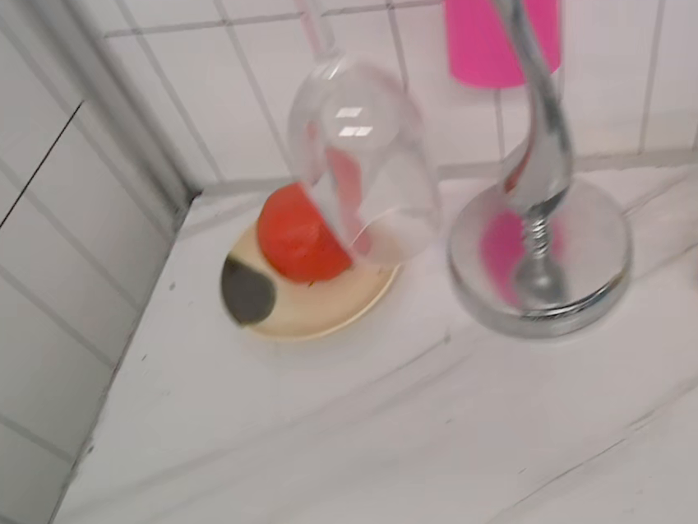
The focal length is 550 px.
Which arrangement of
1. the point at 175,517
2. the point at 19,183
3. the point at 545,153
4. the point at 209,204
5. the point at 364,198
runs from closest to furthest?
the point at 364,198
the point at 545,153
the point at 175,517
the point at 19,183
the point at 209,204

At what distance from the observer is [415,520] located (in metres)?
0.331

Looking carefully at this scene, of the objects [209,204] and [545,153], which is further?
[209,204]

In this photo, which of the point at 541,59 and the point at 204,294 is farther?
the point at 204,294

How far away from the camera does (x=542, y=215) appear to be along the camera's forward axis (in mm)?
365

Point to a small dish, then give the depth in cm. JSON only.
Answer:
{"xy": [312, 317], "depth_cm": 43.7}

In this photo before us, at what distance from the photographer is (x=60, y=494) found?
18.17 inches

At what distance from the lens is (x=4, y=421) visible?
0.445 meters

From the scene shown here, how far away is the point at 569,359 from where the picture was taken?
1.193 ft

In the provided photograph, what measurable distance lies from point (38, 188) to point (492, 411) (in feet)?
1.249

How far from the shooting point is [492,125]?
0.497 metres

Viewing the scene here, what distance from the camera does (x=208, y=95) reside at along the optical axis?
539 mm

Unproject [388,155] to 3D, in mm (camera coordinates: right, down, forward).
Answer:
(22, -49, 283)

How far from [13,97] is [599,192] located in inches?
17.72

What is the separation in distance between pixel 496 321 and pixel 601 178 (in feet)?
0.554

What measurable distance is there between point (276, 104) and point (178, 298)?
18.0 cm

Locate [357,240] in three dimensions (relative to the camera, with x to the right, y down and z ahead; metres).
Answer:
(0.008, -0.010, 0.311)

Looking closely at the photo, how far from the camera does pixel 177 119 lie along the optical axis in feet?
1.844
